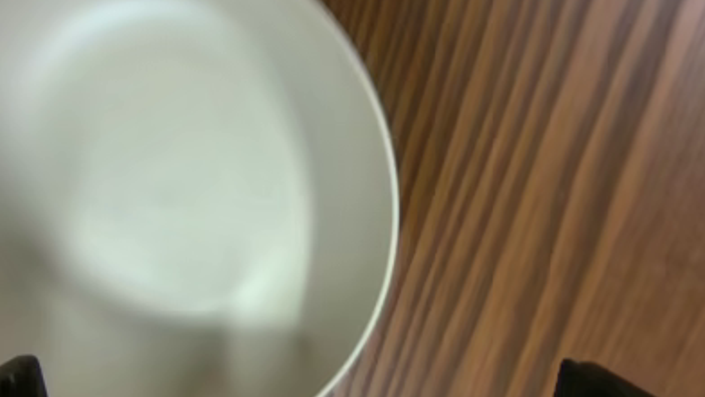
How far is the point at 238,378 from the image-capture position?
0.240 metres

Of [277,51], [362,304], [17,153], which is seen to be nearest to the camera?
[362,304]

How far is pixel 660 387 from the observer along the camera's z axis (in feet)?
0.799

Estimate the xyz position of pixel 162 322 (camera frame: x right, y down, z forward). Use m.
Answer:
(-0.086, 0.056, 0.261)

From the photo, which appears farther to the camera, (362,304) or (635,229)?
(635,229)

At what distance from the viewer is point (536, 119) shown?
0.226 metres

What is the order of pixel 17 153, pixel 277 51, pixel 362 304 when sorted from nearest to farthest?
pixel 362 304 → pixel 277 51 → pixel 17 153

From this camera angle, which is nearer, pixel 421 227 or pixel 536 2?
pixel 536 2

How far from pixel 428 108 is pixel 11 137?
0.180 m

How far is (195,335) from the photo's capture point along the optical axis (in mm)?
257

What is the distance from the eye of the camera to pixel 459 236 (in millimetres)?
238

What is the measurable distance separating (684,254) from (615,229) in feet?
0.088

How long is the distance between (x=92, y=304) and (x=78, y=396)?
0.042 meters

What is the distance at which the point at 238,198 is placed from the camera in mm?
245

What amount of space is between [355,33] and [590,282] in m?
0.135

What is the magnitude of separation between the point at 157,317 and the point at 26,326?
0.055 meters

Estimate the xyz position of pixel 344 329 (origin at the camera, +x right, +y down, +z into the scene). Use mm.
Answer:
(-3, 48, 215)

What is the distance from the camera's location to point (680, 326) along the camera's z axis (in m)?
0.237

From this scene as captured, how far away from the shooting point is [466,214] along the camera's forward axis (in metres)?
0.236

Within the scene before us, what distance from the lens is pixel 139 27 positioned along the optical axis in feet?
0.765

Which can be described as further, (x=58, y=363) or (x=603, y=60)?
(x=58, y=363)

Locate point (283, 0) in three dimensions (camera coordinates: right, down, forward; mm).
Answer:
(-27, -78, 225)

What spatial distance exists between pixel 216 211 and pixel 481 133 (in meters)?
0.113
